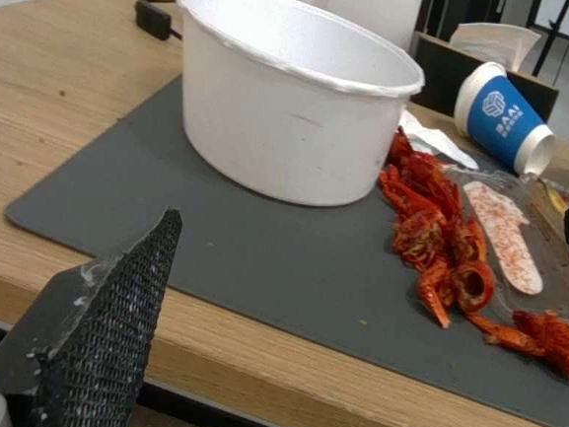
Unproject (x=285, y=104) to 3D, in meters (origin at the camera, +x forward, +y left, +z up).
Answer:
(0.335, -0.001, 0.058)

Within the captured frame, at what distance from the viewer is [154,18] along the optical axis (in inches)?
23.64

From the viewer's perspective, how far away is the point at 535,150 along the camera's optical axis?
55.4 cm

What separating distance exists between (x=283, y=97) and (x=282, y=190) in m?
0.06

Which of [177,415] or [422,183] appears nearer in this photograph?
[422,183]

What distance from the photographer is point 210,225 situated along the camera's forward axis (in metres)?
0.34

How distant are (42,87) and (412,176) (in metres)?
0.33

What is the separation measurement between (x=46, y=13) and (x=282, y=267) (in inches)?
16.53

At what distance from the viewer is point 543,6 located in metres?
2.27

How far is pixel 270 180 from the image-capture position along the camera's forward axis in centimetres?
37.0

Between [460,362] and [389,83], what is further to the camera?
[389,83]

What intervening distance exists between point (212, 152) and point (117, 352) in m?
0.29

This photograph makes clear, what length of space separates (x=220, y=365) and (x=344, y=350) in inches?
2.76

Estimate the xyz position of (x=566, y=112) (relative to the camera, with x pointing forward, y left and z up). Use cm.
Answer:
(267.2, -168.5, 44.8)

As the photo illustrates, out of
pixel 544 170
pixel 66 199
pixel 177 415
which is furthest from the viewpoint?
pixel 177 415

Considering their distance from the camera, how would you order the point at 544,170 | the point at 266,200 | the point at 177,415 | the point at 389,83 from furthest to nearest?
1. the point at 177,415
2. the point at 544,170
3. the point at 389,83
4. the point at 266,200

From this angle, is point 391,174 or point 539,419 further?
point 391,174

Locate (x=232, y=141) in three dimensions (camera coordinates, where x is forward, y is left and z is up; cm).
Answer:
(36.7, 3.9, 4.1)

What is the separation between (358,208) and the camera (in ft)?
1.32

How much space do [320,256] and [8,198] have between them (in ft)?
0.65

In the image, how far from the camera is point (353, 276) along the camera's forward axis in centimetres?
32.8

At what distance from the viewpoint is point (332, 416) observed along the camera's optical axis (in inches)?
9.78

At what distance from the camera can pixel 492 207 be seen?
1.394 feet
